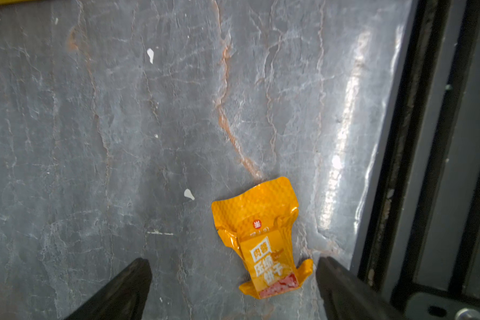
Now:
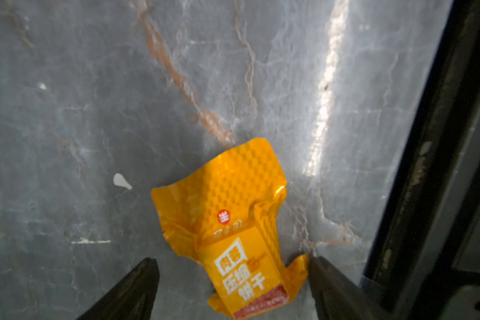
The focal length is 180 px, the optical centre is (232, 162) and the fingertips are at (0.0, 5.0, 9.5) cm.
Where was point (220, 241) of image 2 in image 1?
[255, 238]
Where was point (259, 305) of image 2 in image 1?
[277, 288]
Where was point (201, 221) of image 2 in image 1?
[242, 225]
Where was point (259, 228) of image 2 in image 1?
[280, 232]
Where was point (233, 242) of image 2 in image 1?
[263, 239]
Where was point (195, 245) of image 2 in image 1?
[238, 240]
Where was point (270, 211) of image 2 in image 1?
[288, 222]
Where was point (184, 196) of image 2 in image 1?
[232, 208]
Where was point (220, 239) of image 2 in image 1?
[255, 236]
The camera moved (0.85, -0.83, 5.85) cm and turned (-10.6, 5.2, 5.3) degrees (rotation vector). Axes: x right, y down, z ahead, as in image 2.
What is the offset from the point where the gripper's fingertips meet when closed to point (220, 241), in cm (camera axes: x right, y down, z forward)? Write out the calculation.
In image 1: (255, 238)
Lens distortion: small
Corrected for the turn = (255, 238) rotated by (10.6, -5.2, -5.3) degrees = (243, 199)
Shift in y = 199 − 241 = -42 px
Pixels from centre = 199 − 162 = 37 px
Depth = (focal length × move down − pixels from centre × move ahead) / shift = (180 × (-0.83) − 37 × 5.85) / (-42) = (-149.4 − 216.45) / (-42) = -365.85 / (-42) = 8.7 cm
Right of the camera ≈ -0.6 cm
Down from the camera ≈ 3.6 cm
Offset = (right, down, depth) − fingertips = (-0.6, 3.6, 8.7) − (0.0, 5.0, 9.5) = (-0.6, -1.4, -0.8) cm
Between the fingers? maybe
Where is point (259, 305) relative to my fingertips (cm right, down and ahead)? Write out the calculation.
In image 1: (277, 288)
Lens distortion: small
Corrected for the turn = (277, 288) rotated by (10.6, -5.2, -5.3) degrees = (265, 239)
Shift in y = 239 − 305 = -66 px
Pixels from centre = 239 − 162 = 77 px
Depth = (focal length × move down − pixels from centre × move ahead) / shift = (180 × (-0.83) − 77 × 5.85) / (-66) = (-149.4 − 450.45) / (-66) = -599.85 / (-66) = 9.1 cm
Right of the camera ≈ 1.4 cm
Down from the camera ≈ 6.8 cm
Offset = (right, down, depth) − fingertips = (1.4, 6.8, 9.1) − (0.0, 5.0, 9.5) = (1.4, 1.8, -0.4) cm
Between the fingers? maybe
